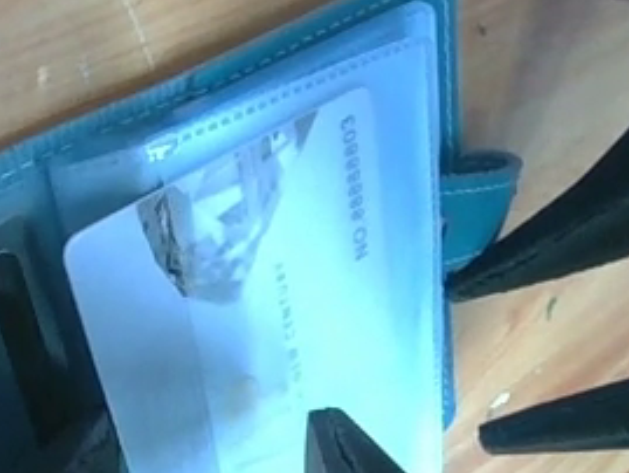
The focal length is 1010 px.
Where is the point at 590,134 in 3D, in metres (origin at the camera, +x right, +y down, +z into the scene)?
(0.062, -0.023, 0.239)

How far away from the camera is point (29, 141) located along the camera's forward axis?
124mm

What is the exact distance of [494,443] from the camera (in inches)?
7.66

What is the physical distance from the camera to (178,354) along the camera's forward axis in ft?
0.474

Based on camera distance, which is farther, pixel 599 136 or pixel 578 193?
pixel 599 136

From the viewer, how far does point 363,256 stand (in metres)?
0.166

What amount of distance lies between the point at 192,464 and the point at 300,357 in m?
0.024

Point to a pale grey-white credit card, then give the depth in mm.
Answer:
(253, 321), 152 mm

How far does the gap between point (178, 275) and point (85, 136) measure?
0.077 ft

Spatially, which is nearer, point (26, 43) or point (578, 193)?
point (26, 43)

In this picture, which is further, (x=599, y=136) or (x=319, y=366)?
(x=599, y=136)

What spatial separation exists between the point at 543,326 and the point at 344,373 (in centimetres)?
9.4

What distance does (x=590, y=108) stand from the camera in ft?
0.771

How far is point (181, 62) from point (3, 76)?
0.029m

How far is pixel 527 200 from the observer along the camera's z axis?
22.7 centimetres

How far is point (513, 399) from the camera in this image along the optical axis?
0.253 meters

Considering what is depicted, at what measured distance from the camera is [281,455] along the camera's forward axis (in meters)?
0.168

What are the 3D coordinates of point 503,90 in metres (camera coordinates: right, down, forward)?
(0.037, -0.029, 0.207)
